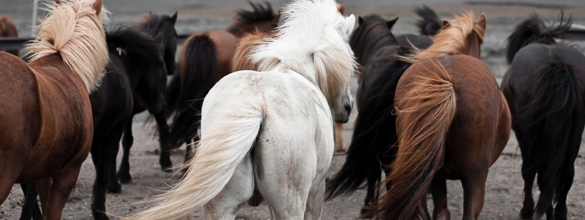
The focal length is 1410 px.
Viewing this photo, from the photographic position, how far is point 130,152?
58.8ft

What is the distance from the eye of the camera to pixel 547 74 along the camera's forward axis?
10.8 m

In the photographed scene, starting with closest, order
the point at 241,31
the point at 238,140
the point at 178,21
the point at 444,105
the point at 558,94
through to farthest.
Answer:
the point at 238,140
the point at 444,105
the point at 558,94
the point at 241,31
the point at 178,21

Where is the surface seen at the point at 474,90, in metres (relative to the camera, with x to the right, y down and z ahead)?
(1.00, -0.10, 7.72)

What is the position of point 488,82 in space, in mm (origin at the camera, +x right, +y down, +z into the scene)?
(1104, -154, 7952)

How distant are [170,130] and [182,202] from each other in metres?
8.25

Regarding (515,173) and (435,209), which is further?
(515,173)

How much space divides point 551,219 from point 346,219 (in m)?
1.71

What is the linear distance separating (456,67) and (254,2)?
2663 cm

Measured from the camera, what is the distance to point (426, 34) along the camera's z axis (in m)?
17.8

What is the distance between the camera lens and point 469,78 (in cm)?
785

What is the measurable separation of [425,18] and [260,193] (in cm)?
1292

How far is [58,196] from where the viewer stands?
7.59m

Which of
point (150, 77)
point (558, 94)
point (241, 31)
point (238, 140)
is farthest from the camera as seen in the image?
point (241, 31)

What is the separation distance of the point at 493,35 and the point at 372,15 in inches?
796

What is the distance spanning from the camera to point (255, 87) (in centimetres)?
641

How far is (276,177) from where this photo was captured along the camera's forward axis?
6141 mm

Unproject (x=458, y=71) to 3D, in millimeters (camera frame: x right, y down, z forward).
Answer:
(938, -219, 7964)

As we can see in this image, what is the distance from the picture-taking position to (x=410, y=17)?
34.6 metres

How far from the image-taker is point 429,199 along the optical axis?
13617 mm

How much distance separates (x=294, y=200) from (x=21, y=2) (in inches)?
1189

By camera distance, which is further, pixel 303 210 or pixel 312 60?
pixel 312 60

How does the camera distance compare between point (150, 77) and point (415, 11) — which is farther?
point (415, 11)
